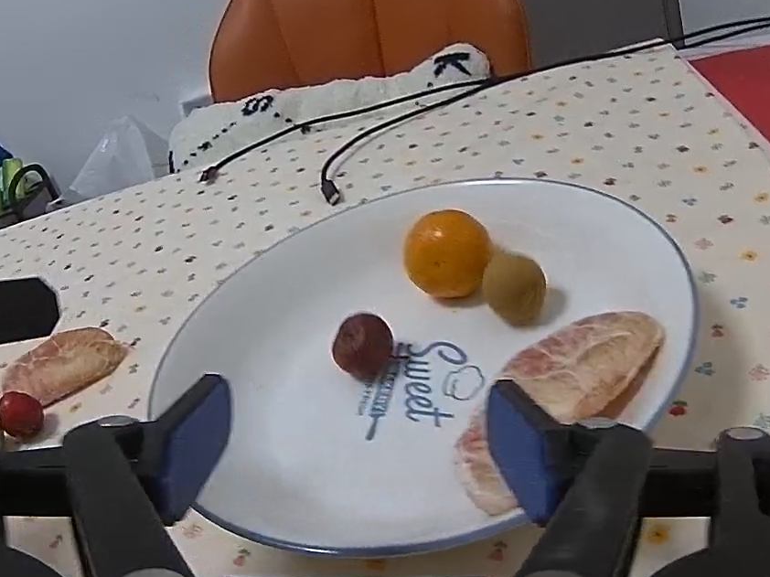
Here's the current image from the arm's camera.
Toward which side of the frame must the dark red fruit seen at column 17, row 409 be moved to get to the round white ceramic plate seen at column 327, row 463? Select left or right.
(A) right
(B) left
=> (A) right
Determine if the orange seen at column 444, row 252 sits right or left of the round white ceramic plate seen at column 327, row 463 in the picture.
(A) left
(B) right
=> (B) right
I'm curious, is the orange seen at column 444, row 252 narrower than 6.5 cm?
(A) No
(B) Yes
=> (B) Yes
